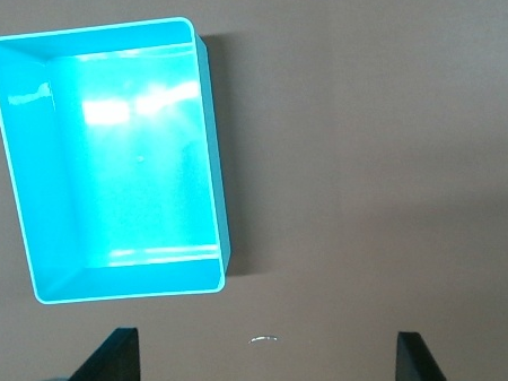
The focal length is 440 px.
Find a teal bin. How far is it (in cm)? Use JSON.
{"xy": [105, 110], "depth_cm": 59.6}
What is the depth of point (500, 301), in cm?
62.9
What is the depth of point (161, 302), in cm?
64.5
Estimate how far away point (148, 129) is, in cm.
59.9
